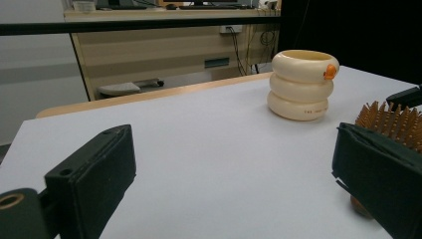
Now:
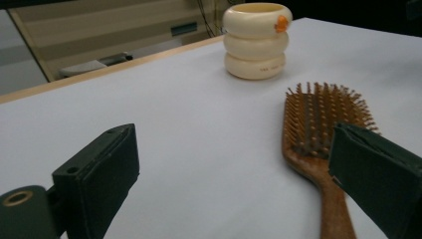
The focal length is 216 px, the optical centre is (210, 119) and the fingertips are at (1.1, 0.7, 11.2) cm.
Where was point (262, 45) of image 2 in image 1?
[308, 89]
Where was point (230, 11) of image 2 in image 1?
[279, 55]
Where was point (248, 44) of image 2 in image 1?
[294, 86]
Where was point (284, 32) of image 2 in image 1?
[330, 79]
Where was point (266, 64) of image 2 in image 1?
[309, 106]
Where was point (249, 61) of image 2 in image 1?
[293, 102]
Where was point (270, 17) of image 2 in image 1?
[319, 65]
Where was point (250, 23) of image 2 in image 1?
[299, 68]
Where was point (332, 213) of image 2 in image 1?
out of view
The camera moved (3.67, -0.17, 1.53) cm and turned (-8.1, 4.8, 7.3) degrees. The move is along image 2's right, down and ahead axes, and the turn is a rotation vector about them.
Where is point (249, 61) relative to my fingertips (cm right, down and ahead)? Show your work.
Match in image 1: (293, 102)
Lens distortion: small
With the camera's turn undone = (293, 102) rotated by (8.1, -4.8, -7.3) degrees = (270, 62)
Shift in x = 270 - 249 = 21 px
Pixels from centre = 270 - 210 = 60 px
Depth = (focal length · move right - pixels from centre · move ahead) / shift = (216 · 3.67 - 60 · 1.53) / 21 = (792.72 - 91.8) / 21 = 700.92 / 21 = 33.4 cm
Right of the camera = (x - centre x) · depth / focal length = (249 - 210) · 33.4 / 216 = 6.0 cm
Down from the camera = (y - centre y) · depth / focal length = (61 - 119) · 33.4 / 216 = -9.0 cm
Offset = (right, down, depth) - fingertips = (6.0, -9.0, 33.4) - (1.1, 0.7, 11.2) = (4.9, -9.7, 22.2) cm
Between the fingers? no
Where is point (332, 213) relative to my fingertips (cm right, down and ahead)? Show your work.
Match in image 1: out of view, so can't triangulate
Depth by eye ≈ 14.6 cm
Right of the camera ≈ 8.4 cm
Down from the camera ≈ 6.5 cm
Offset = (right, down, depth) - fingertips = (8.4, 6.5, 14.6) - (1.1, 0.7, 11.2) = (7.3, 5.8, 3.4) cm
Between the fingers? no
